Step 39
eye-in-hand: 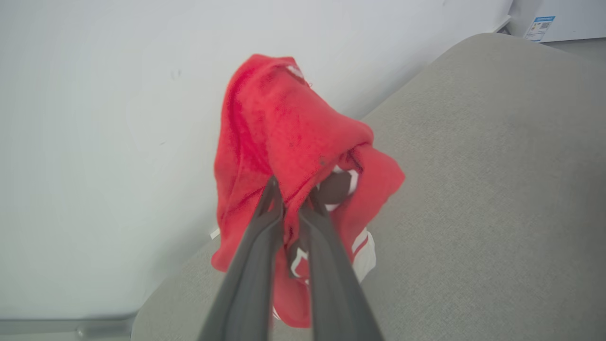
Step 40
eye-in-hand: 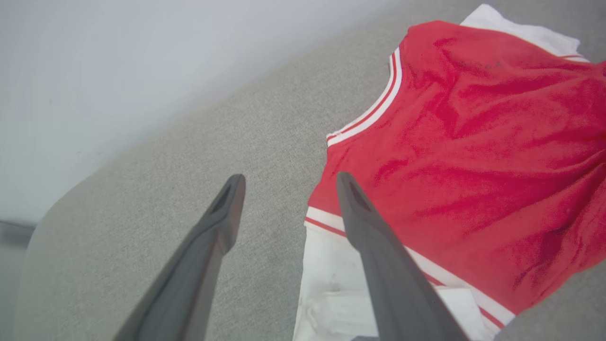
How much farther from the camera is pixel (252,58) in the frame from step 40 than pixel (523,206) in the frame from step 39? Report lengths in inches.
5.4 inches
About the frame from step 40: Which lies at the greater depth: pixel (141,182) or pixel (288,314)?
Pixel (141,182)
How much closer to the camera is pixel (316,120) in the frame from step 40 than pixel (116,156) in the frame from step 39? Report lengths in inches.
5.1 inches
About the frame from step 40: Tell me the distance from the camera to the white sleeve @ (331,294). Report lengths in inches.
7.2 inches
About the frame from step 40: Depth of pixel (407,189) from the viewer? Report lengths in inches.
7.8 inches
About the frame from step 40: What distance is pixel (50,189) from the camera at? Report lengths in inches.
19.3 inches
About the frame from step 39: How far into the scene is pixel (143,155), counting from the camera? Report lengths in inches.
17.1 inches
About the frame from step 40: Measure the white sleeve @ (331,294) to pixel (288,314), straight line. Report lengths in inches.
1.5 inches
